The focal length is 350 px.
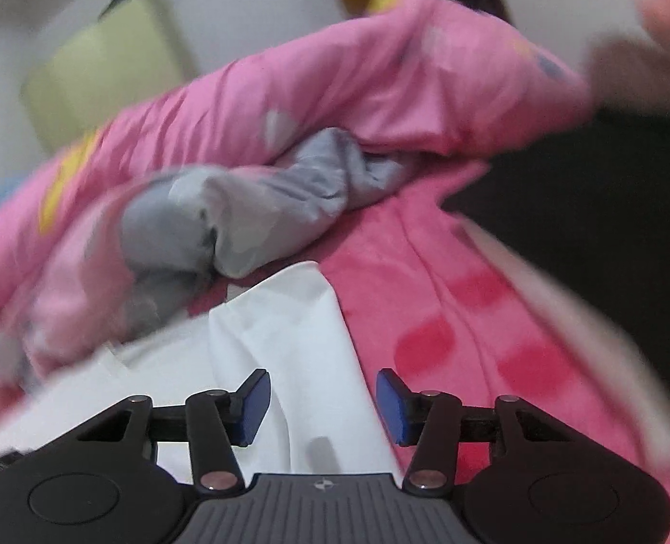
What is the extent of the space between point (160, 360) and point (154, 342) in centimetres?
3.4

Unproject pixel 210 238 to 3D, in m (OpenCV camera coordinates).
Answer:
(-0.119, -0.033, 0.329)

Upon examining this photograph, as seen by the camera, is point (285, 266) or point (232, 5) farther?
point (232, 5)

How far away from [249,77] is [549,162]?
1.132 feet

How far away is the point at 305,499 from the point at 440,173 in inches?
17.07

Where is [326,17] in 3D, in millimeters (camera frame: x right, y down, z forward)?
(-39, -1618, 1860)

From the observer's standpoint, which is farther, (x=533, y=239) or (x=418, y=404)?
(x=533, y=239)

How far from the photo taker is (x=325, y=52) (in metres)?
0.383

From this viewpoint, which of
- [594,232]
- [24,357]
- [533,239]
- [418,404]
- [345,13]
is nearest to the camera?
[418,404]

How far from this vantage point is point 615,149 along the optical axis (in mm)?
197

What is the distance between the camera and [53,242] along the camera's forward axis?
14.49 inches

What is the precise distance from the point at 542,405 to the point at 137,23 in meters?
2.315

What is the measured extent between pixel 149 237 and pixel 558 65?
0.539 metres

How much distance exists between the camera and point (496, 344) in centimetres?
20.9

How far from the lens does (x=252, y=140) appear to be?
39.5cm

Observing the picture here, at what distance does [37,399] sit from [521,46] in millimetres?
795

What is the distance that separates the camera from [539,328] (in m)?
0.203

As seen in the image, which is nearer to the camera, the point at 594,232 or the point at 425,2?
the point at 594,232

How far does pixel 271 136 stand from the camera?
1.312 ft

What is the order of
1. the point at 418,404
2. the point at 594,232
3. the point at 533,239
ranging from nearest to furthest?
the point at 418,404 < the point at 594,232 < the point at 533,239

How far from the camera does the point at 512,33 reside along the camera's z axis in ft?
1.183

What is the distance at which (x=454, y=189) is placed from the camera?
0.295 meters

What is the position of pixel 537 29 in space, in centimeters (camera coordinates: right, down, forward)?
(88.3, -106.7, 110.4)
